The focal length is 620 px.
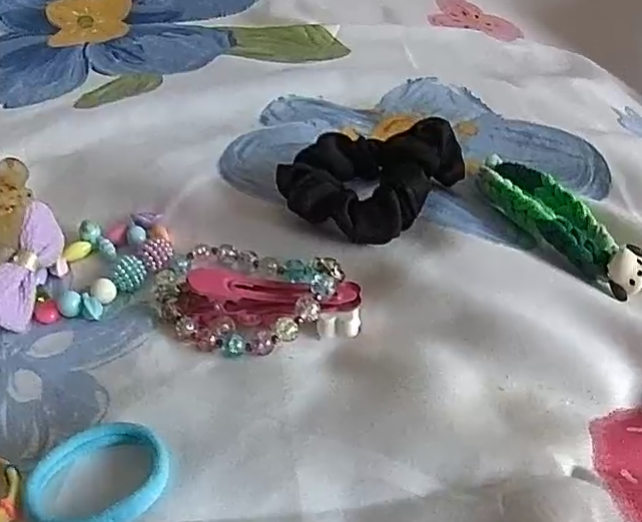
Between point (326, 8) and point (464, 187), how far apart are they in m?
0.265

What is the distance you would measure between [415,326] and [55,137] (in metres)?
0.231

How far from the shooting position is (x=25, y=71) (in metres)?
0.429

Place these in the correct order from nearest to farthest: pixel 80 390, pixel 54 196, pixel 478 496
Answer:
pixel 478 496
pixel 80 390
pixel 54 196

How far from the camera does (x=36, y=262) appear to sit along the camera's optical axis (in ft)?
0.693

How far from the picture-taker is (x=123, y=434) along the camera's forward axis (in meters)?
0.161

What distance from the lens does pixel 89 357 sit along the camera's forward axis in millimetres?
196

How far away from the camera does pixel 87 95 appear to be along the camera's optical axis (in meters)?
0.373

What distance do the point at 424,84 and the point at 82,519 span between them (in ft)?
1.026

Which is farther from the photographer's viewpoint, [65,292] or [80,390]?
[65,292]

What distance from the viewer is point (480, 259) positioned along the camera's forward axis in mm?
221

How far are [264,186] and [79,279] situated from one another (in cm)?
8.6

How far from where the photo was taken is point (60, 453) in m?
0.153

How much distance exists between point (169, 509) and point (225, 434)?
28 millimetres

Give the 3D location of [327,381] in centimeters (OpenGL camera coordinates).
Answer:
(0.2, -3.6, -18.4)

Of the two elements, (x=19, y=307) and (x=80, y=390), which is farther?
(x=19, y=307)

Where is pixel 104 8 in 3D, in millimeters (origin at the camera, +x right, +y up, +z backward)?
(-168, 226, -477)

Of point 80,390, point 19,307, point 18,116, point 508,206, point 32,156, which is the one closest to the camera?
point 80,390

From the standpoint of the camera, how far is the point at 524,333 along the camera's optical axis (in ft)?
0.644

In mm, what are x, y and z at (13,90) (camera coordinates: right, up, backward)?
(-216, 139, -409)

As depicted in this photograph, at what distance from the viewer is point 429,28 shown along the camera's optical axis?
1.481ft

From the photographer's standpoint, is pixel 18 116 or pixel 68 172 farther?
pixel 18 116

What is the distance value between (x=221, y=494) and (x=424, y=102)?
260 millimetres
